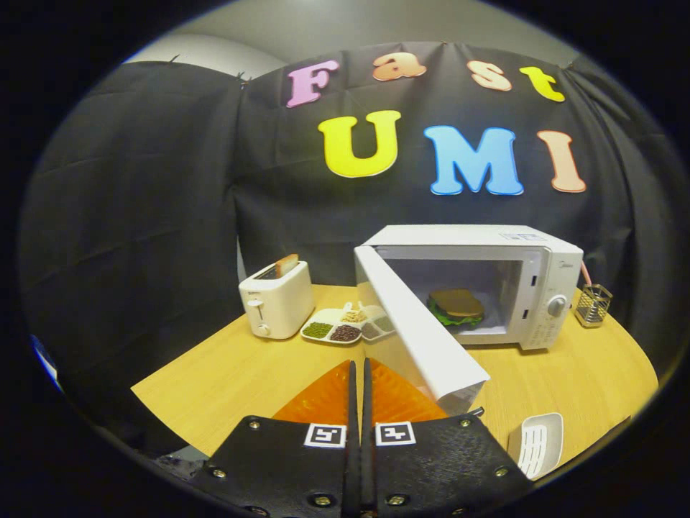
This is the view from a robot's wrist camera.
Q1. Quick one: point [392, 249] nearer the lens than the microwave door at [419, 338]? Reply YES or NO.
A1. NO.

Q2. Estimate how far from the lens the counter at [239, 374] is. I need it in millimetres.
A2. 380 millimetres.

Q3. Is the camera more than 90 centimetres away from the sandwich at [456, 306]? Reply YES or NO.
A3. NO.

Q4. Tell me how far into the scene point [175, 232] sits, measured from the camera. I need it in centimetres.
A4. 64.5 centimetres.

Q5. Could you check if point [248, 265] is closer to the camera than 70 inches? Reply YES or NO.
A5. YES.

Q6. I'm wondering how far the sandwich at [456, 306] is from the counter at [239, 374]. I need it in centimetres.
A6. 47.1 centimetres.

